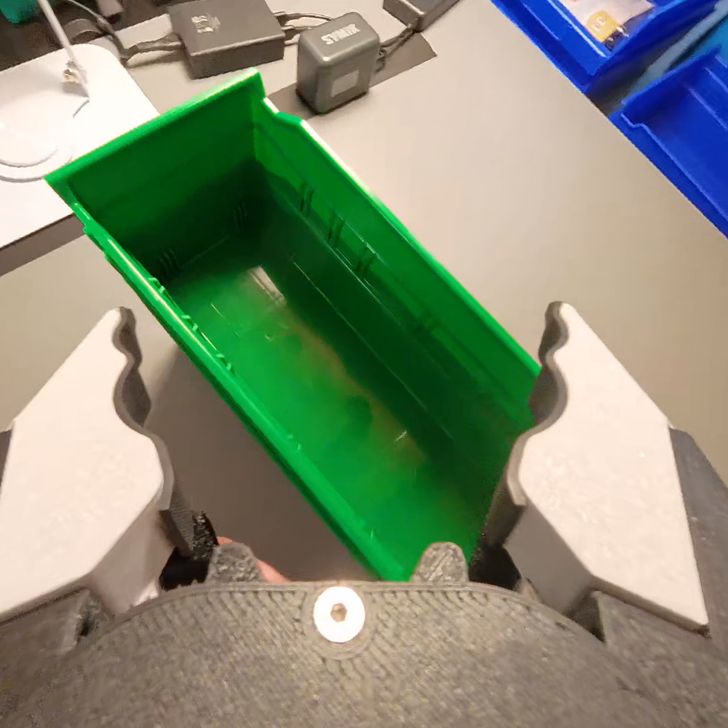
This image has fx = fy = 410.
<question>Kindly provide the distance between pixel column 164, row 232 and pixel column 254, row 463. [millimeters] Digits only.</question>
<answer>187</answer>
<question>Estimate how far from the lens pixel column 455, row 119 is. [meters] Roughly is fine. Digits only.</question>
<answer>0.45</answer>
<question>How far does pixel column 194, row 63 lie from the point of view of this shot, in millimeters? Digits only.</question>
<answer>376</answer>
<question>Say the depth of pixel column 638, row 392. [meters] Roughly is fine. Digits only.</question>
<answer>0.09</answer>
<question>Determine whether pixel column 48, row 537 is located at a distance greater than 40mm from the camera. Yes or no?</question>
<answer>yes</answer>
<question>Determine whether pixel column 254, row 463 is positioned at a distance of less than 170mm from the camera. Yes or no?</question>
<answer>no</answer>
